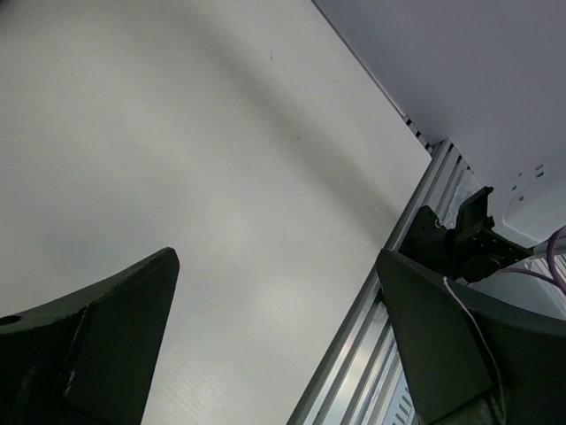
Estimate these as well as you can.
Quick one: depth of point x=127, y=203 in inches? Format: JSON
=> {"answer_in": 11.8}
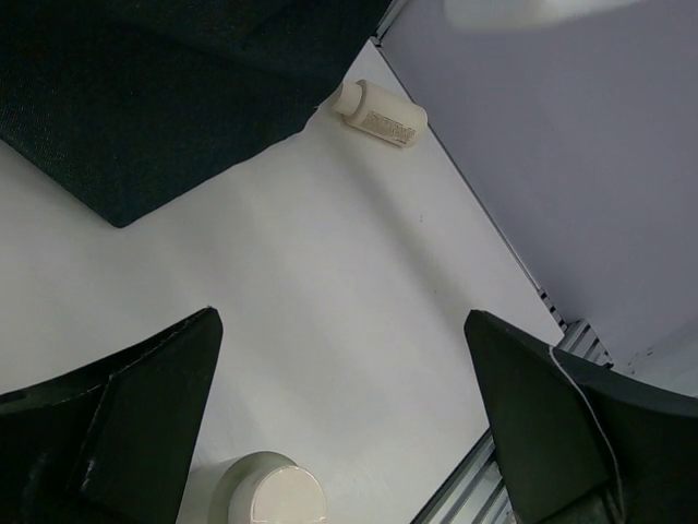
Quick one: depth of point x=394, y=223 in inches? Format: JSON
=> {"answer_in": 24.9}
